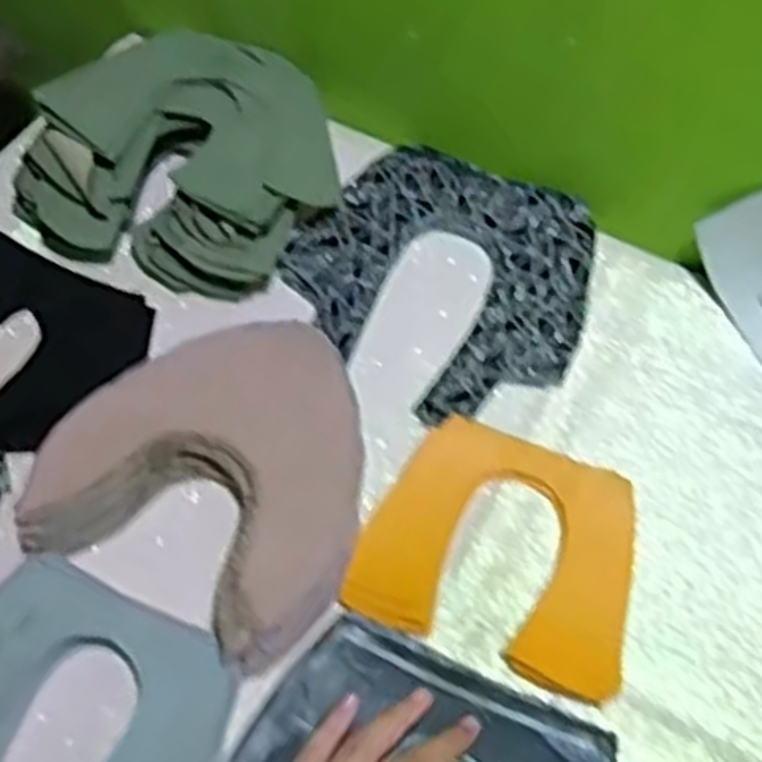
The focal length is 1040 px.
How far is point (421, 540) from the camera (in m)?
0.576
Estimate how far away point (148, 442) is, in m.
0.575
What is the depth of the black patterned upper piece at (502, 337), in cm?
68.8
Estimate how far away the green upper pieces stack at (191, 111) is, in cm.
69.8
